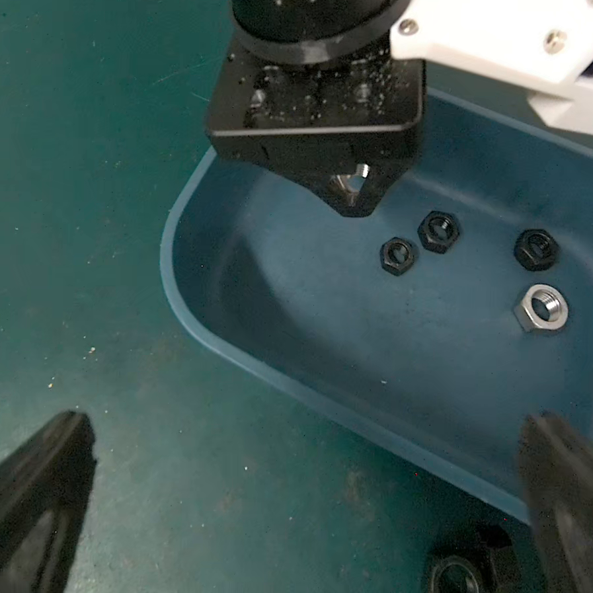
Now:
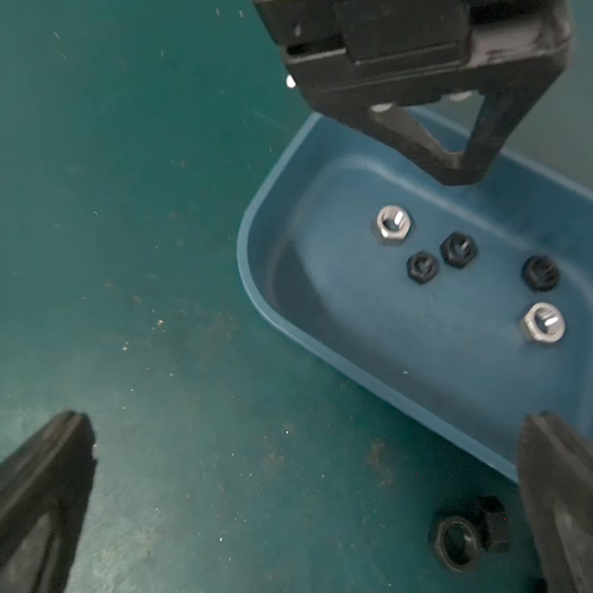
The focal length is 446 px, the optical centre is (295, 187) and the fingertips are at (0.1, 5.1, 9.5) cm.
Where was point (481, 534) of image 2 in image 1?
[483, 575]
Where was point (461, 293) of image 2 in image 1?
[444, 281]
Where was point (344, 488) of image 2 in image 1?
[316, 530]
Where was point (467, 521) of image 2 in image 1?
[467, 561]
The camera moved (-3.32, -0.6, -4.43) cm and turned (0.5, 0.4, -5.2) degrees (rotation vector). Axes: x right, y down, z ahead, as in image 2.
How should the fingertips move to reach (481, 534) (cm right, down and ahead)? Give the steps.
Same point in image 1: (483, 575)
Lens distortion: small
Corrected for the turn = (483, 575) rotated by (-0.5, -0.4, 5.2) degrees = (445, 596)
Disparity in y = 596 - 534 = 62 px
Pixels from centre = 596 - 187 = 409 px
Depth = (focal length × move down - pixels from centre × move ahead) / disparity = (446 × (-0.6) - 409 × (-4.43)) / 62 = (-267.6 - (-1811.87)) / 62 = 1544.27 / 62 = 24.9 cm
Right of the camera ≈ 10.3 cm
Down from the camera ≈ 18.2 cm
Offset = (right, down, depth) - fingertips = (10.3, 18.2, 24.9) - (0.1, 5.1, 9.5) = (10.2, 13.1, 15.4) cm
Between the fingers? no
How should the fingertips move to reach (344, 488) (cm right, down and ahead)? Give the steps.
Same point in image 1: (316, 530)
Lens distortion: small
Corrected for the turn = (316, 530) rotated by (-0.5, -0.4, 5.2) degrees = (281, 537)
Disparity in x = 281 - 344 = -63 px
Pixels from centre = 281 - 295 = -14 px
Depth = (focal length × move right - pixels from centre × move ahead) / disparity = (446 × (-3.32) - (-14) × (-4.43)) / (-63) = (-1480.72 - 62.02) / (-63) = -1542.74 / (-63) = 24.5 cm
Right of the camera ≈ 2.6 cm
Down from the camera ≈ 15.5 cm
Offset = (right, down, depth) - fingertips = (2.6, 15.5, 24.5) - (0.1, 5.1, 9.5) = (2.5, 10.4, 15.0) cm
Between the fingers? no
